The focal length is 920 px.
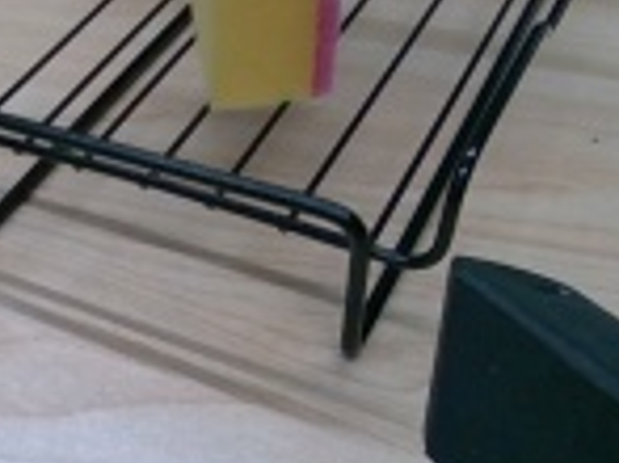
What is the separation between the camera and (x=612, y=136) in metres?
0.282

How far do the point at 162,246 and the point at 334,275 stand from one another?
4.6 centimetres

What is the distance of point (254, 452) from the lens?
0.655 ft

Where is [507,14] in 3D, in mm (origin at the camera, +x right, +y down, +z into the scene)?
(62, -71, 329)

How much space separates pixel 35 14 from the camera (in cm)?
33.5

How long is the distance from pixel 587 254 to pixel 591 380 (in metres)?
0.169

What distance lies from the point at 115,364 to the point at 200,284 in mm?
33

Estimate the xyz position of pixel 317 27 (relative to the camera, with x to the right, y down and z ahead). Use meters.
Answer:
(0.001, -0.047, 0.219)

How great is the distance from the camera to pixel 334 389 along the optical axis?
21.4 cm

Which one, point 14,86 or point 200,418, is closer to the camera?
point 200,418

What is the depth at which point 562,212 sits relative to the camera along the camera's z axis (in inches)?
10.17

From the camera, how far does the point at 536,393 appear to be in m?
0.090

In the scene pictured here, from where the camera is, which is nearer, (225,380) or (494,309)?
(494,309)

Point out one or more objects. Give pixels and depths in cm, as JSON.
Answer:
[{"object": "rack", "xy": [149, 170], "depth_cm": 20.8}]

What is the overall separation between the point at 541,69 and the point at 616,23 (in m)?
0.037

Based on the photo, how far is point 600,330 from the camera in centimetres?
9.2

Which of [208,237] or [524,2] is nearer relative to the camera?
[208,237]

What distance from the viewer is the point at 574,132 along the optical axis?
0.283 m
